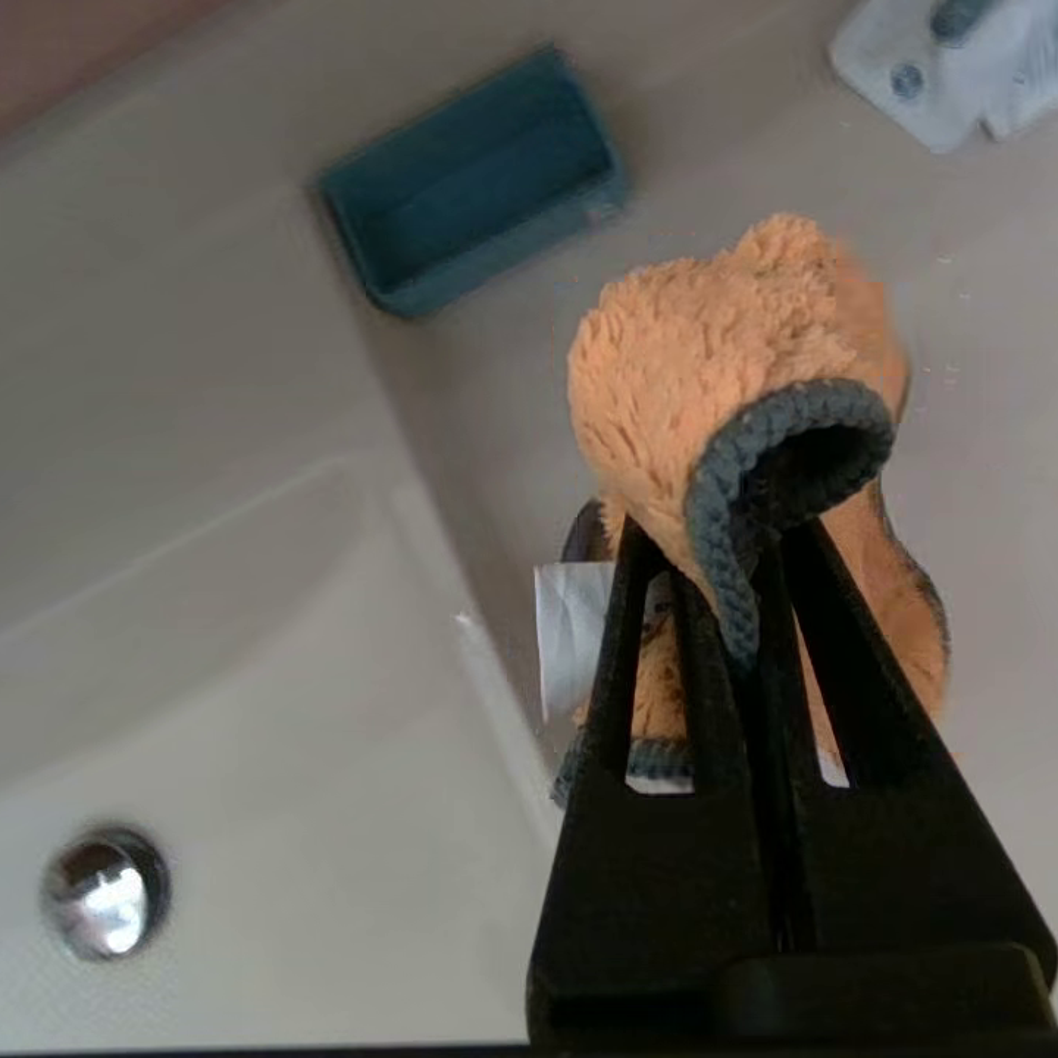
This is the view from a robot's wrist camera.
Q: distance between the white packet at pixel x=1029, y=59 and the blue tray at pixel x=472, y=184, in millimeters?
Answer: Looks like 237 millimeters.
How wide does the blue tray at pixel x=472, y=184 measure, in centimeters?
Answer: Somewhere near 6.9 centimeters.
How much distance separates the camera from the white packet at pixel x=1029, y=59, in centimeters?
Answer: Around 37.5 centimeters.
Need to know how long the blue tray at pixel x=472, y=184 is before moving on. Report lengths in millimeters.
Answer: About 124 millimeters.
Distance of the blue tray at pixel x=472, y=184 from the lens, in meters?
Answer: About 0.406 meters from the camera.
